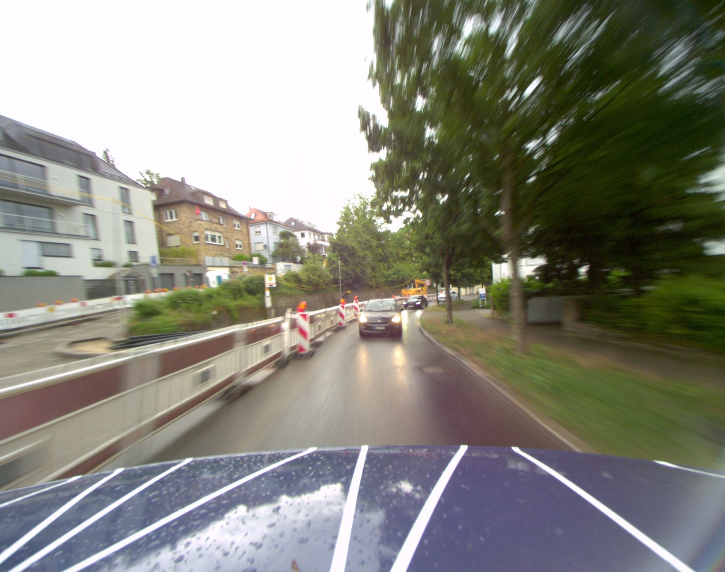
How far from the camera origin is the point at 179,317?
48.7 feet

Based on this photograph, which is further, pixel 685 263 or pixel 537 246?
pixel 537 246

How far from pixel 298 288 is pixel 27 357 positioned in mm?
19702

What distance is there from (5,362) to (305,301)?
2032cm

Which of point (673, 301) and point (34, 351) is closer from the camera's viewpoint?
point (673, 301)

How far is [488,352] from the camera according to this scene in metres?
7.17

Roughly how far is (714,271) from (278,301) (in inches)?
953

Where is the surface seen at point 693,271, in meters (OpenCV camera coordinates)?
(7.73, -0.34, 6.81)

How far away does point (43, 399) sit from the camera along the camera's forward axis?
2.00 m

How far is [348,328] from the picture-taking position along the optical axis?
1531 cm

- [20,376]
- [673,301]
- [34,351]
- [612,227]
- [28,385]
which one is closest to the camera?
[673,301]

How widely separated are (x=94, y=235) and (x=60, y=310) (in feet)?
35.3

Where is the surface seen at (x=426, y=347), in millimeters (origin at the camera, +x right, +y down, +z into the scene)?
(2036, 1981, 9351)

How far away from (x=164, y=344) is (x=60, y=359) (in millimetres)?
3276

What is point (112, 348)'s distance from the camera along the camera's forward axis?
12308 millimetres

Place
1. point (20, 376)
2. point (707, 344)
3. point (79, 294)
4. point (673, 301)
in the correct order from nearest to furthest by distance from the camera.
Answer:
1. point (707, 344)
2. point (673, 301)
3. point (20, 376)
4. point (79, 294)

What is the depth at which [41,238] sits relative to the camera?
21366 mm

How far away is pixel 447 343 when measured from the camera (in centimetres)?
921

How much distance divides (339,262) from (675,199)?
31963mm

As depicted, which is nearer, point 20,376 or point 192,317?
point 20,376

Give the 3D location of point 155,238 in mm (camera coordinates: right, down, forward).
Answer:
(-21892, -4947, 31427)

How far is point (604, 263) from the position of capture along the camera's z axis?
7825 millimetres

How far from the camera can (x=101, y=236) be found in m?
26.4
